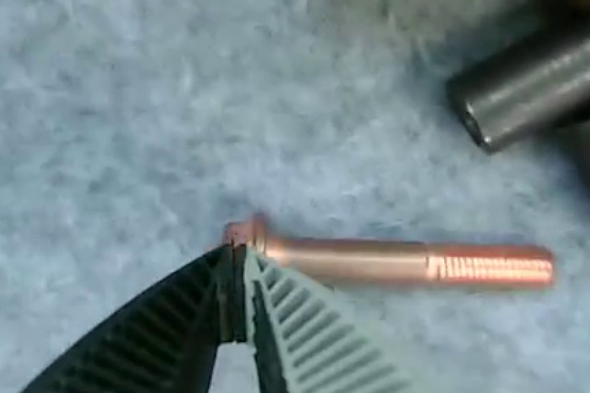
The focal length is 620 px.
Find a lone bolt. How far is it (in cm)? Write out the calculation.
Location: (406, 264)
Edges: (228, 241), (554, 277)
Apparent size = √((554 - 228)² + (277 - 241)²) = 328 px
Real size ≈ 7.3 cm
Distance from the camera = focal length × real size / apparent size = 620 × 7.3 / 328 = 13.8 cm
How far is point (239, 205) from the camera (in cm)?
14.0
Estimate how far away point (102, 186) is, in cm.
14.0
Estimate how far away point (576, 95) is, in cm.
11.6
